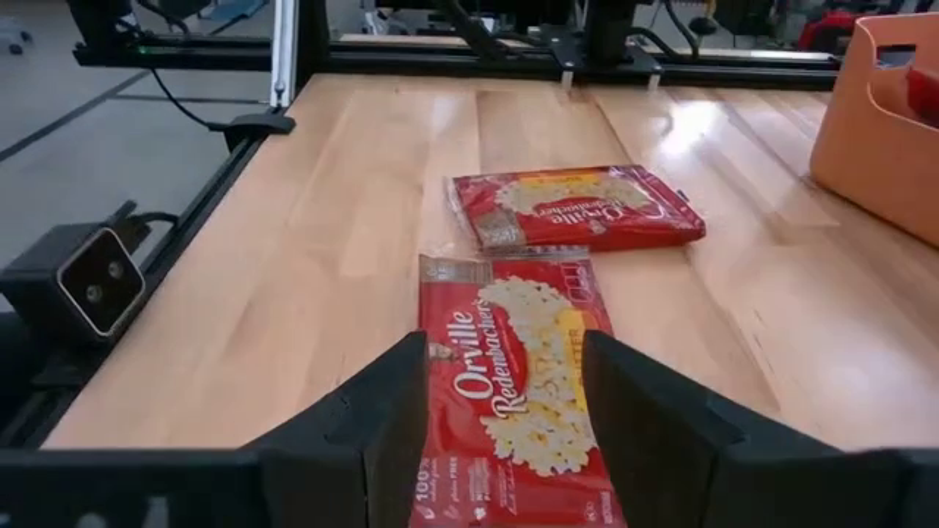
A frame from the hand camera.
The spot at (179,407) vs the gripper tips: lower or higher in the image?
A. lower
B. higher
A
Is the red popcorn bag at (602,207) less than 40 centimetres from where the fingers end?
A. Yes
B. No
A
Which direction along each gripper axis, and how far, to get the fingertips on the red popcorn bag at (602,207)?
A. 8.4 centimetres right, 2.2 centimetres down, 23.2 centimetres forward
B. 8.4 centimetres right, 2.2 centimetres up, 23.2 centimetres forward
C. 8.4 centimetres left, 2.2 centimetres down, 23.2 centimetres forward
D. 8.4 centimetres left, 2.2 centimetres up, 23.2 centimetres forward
A
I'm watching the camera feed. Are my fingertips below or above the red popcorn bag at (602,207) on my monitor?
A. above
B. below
B
